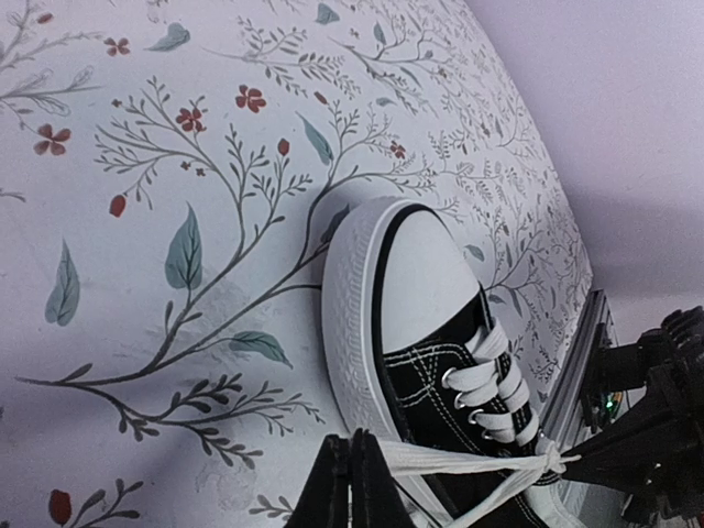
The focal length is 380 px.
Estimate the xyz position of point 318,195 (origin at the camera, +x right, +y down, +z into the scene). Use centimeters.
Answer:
(-1.4, -3.0, 17.5)

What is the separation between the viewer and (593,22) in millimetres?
447

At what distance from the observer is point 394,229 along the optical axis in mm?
143

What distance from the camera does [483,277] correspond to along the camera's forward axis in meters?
0.260

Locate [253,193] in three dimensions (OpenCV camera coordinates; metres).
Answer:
(-0.040, -0.027, 0.151)

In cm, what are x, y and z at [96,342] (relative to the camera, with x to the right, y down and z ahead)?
(-7.8, 2.6, 9.6)

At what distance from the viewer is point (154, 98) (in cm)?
12.9

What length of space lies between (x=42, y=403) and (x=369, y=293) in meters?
0.116

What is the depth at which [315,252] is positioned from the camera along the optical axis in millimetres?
164

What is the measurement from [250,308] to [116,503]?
0.085 meters

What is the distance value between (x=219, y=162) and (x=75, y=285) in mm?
75

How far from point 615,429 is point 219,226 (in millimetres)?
249

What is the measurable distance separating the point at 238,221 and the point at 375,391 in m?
0.084

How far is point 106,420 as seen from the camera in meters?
0.090

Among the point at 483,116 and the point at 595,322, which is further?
the point at 595,322

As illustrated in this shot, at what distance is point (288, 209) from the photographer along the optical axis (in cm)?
16.1

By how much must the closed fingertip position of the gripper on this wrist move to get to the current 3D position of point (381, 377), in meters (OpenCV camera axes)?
(0.011, -0.008, 0.040)

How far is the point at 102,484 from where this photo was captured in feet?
0.270

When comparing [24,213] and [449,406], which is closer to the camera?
[24,213]

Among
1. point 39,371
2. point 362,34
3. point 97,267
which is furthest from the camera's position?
point 362,34

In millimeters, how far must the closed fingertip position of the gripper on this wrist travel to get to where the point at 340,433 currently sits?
56

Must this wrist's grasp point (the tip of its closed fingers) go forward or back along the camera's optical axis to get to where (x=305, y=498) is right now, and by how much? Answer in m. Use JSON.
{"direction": "back", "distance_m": 0.031}

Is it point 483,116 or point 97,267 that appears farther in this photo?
point 483,116

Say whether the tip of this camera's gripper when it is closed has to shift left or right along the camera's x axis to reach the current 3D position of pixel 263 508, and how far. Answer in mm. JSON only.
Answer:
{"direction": "left", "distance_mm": 31}

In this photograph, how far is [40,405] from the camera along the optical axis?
0.256ft

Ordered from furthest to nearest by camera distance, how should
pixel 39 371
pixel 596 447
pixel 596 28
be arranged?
pixel 596 28
pixel 596 447
pixel 39 371

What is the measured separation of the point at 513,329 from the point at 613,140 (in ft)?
1.486
